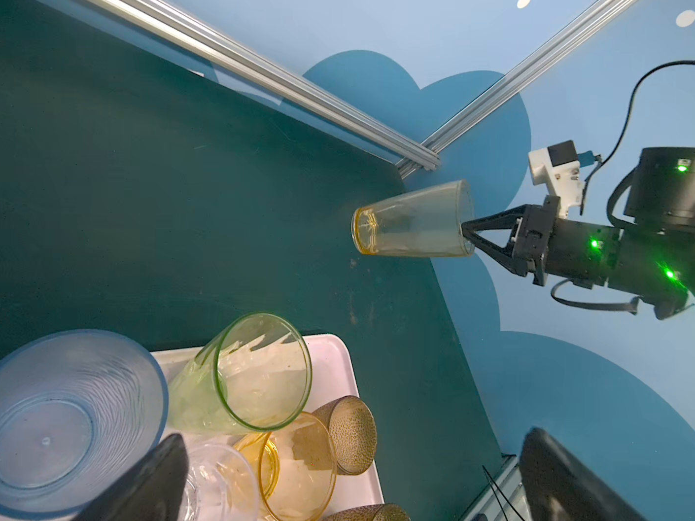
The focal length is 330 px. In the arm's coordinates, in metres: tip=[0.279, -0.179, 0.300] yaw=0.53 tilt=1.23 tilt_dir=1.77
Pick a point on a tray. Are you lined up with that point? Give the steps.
Tray: pixel (332, 374)
Spot straight below the gripper: (104, 496)
Offset right in the image ≈ 0.228 m
Offset up in the image ≈ 0.136 m
Image right, in the arm's axes = (cos(yaw), sin(yaw)) = (cos(0.53), sin(0.53)) = (0.863, 0.506)
Image up, in the arm's axes = (-sin(yaw), cos(yaw)) = (-0.506, 0.863)
Move = offset right × image right + offset up × image up = 0.228 × (0.863, 0.506) + 0.136 × (-0.506, 0.863) = (0.128, 0.233) m
Target = tip + move = (0.279, -0.179) + (0.128, 0.233) = (0.407, 0.054) m
Length of the move = √(0.128² + 0.233²) = 0.266 m
Lined up (within 0.02 m)? 0.266 ≥ 0.02, so no
